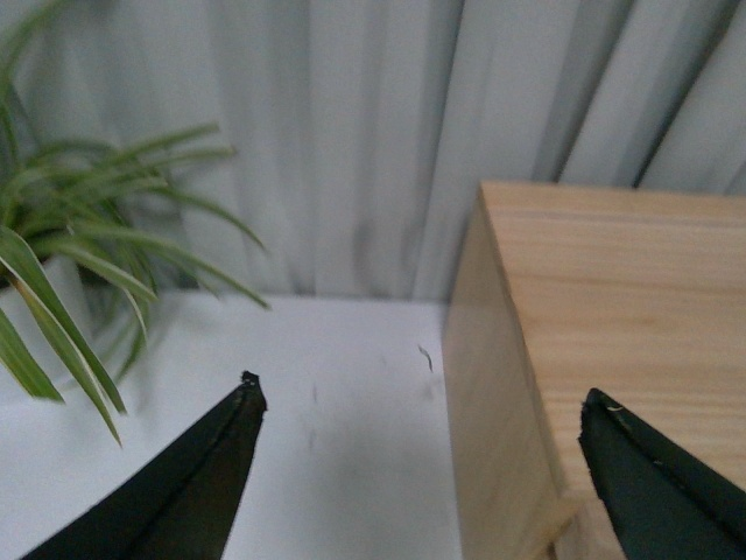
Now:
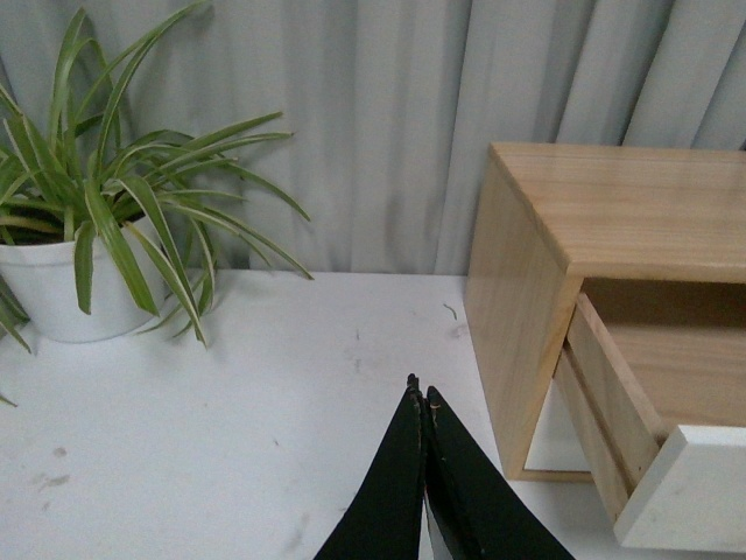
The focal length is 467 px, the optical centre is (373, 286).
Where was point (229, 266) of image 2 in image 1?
[174, 286]
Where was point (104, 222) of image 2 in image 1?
out of view
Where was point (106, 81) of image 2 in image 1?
out of view
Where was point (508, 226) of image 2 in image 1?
[493, 326]
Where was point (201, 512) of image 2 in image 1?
out of view
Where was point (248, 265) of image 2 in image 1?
[198, 286]
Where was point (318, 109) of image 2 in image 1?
[267, 119]
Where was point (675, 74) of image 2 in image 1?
[727, 103]
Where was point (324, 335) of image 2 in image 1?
[276, 392]
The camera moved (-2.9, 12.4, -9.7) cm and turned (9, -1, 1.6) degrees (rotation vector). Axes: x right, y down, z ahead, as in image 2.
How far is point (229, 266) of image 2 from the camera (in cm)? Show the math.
Match in image 1: (174, 286)
Lens distortion: small
With the camera's turn undone = (174, 286) rotated by (-9, 1, -1.6) degrees = (182, 365)
Shift in y = 365 - 266 = 99 px
Pixels from centre = 365 - 286 = 79 px
Depth = (focal length * move down - pixels from centre * move ahead) / shift = (467 * 12.4 - 79 * (-9.7)) / 99 = (5790.8 - (-766.3)) / 99 = 6557.1 / 99 = 66.2 cm
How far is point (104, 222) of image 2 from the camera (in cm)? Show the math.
Match in image 1: out of view, so can't triangulate
Depth by eye: about 41.3 cm
